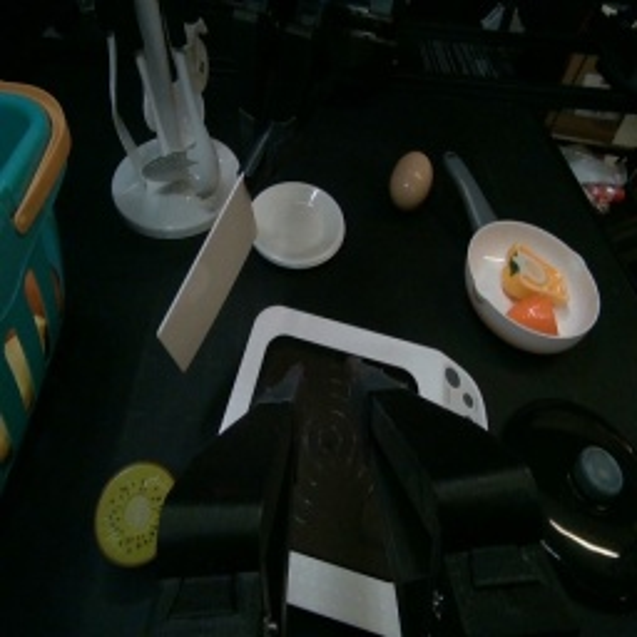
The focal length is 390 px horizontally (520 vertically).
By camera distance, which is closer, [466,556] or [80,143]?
[466,556]

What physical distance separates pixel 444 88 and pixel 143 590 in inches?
22.25

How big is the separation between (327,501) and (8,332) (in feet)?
0.66

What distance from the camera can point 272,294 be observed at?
0.34 meters

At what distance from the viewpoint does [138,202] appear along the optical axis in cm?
37.5

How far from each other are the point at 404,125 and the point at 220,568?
1.626 ft

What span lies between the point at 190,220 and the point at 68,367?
142 mm

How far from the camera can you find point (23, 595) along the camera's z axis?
0.22 meters

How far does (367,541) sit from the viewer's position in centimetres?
22.9

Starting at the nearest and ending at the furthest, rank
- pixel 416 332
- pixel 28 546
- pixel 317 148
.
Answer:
pixel 28 546 < pixel 416 332 < pixel 317 148

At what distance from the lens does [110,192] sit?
0.39 metres

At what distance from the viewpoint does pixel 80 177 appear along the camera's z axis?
39.9cm

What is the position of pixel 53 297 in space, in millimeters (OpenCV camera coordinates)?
(-188, -13, 273)

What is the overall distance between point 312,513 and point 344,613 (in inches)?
1.75

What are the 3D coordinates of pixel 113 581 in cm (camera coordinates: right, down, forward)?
(-12.2, 11.5, 22.8)

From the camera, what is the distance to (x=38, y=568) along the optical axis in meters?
0.23

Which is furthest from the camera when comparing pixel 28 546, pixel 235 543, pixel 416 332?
pixel 416 332

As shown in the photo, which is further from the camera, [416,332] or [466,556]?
[416,332]

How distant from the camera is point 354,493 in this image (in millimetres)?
245

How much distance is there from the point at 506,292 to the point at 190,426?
0.28 metres

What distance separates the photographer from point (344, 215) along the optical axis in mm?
401

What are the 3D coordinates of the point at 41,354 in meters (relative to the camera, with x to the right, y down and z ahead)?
(-0.188, 0.017, 0.261)

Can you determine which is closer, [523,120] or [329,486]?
[329,486]
